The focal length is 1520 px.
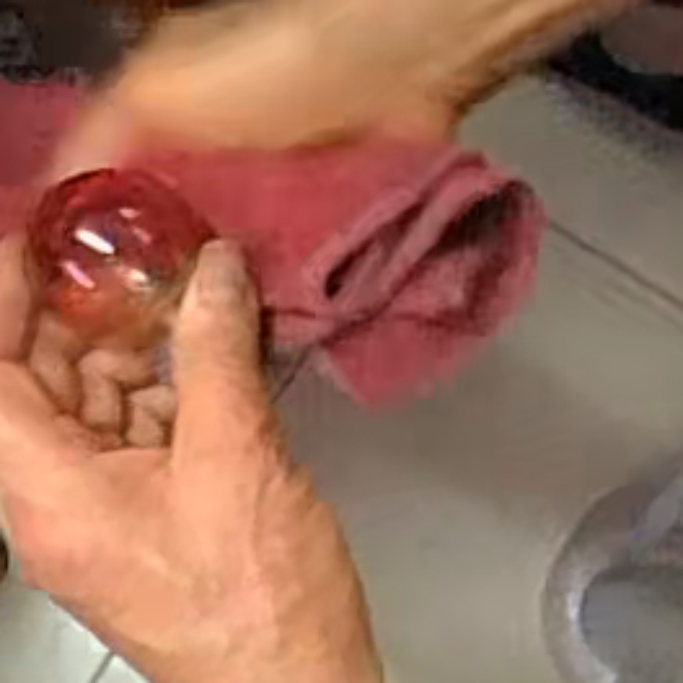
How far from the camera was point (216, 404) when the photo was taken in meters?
0.347

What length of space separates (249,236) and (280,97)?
37 mm

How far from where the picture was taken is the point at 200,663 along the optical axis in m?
0.337

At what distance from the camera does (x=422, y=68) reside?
38.1 cm

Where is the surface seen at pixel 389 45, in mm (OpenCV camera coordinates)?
(12, -74, 376)

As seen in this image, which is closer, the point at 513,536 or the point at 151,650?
the point at 151,650

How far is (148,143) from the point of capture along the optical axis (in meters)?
0.378

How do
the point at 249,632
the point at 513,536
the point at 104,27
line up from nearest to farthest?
1. the point at 249,632
2. the point at 104,27
3. the point at 513,536

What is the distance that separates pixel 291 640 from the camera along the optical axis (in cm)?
33.5

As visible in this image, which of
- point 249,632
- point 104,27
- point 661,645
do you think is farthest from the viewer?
point 104,27

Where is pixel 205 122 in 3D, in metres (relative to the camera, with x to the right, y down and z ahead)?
(-0.034, -0.055, 0.376)

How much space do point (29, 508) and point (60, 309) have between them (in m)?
0.053

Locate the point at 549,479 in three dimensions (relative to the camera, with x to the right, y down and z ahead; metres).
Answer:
(0.121, 0.080, 0.914)

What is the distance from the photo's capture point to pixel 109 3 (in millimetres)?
817

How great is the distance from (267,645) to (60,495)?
0.183 feet

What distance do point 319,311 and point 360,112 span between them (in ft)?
0.185

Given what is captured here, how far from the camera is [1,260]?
0.361 metres

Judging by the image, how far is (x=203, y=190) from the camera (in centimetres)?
36.9

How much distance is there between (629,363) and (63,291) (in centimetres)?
57.1

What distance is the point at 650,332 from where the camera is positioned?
2.880ft

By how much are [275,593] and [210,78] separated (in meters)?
0.126

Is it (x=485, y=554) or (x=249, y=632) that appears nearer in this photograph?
(x=249, y=632)

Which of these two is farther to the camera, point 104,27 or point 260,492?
point 104,27
